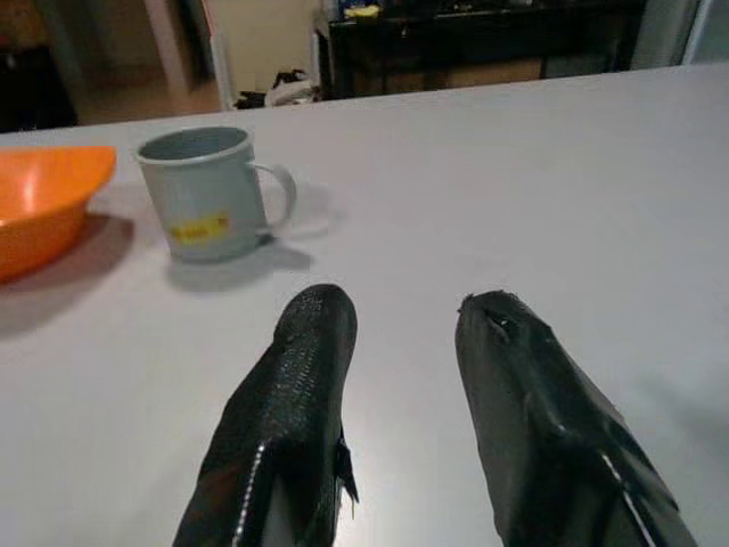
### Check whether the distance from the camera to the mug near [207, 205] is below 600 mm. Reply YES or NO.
YES

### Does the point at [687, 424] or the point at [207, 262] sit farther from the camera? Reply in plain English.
Of the point at [687, 424] and the point at [207, 262], the one sitting further away is the point at [207, 262].

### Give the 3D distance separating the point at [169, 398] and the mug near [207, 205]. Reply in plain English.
The vector from the point at [169, 398] to the mug near [207, 205] has a length of 131 mm.

